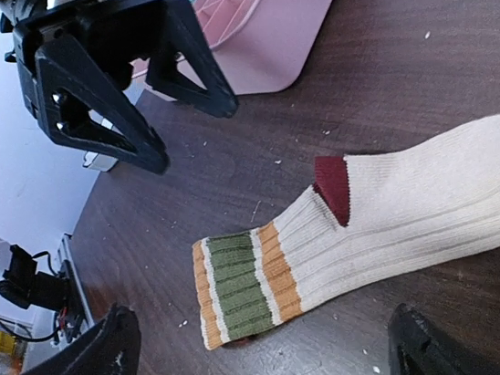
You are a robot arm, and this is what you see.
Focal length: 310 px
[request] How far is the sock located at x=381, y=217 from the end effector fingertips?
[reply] 10.9 cm
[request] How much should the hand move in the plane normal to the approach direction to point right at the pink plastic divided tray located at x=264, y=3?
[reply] right 0.3 cm / up 11.3 cm
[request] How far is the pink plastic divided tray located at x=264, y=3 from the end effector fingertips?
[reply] 23.2 cm
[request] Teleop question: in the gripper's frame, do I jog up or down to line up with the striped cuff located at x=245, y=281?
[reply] down
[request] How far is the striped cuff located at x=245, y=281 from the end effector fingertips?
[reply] 11.5 cm
